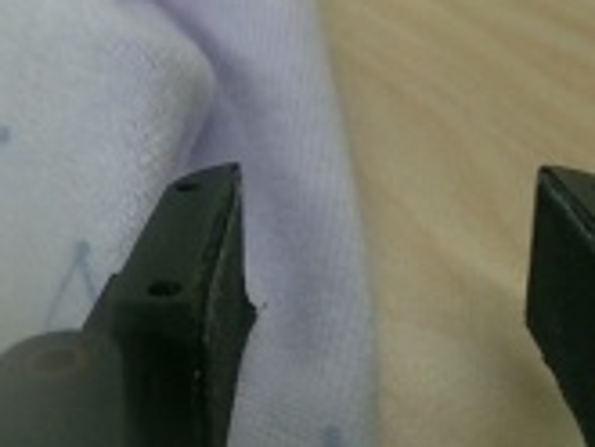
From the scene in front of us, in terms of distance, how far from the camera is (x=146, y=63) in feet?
0.430

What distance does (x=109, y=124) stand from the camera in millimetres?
128

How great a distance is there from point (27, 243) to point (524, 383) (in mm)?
80

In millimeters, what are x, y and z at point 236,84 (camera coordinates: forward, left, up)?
(134, 10, 24)

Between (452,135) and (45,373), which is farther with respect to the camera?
(452,135)

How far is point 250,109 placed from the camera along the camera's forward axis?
130 mm

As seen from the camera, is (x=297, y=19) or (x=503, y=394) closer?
(x=503, y=394)

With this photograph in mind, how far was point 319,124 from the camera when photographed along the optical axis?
12.7 centimetres

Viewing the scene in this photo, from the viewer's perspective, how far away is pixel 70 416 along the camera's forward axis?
6.2cm

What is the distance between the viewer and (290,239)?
114mm

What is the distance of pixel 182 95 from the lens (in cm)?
12.8

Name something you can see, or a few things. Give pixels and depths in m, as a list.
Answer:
- towel (279,109): 0.127 m

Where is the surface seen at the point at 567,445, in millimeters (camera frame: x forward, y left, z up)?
(115, -40, -32)

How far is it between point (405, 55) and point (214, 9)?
0.122 ft

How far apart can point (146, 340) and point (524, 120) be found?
9.1cm

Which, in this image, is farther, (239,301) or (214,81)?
(214,81)

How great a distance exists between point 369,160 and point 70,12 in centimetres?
6.1

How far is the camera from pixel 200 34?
144 millimetres
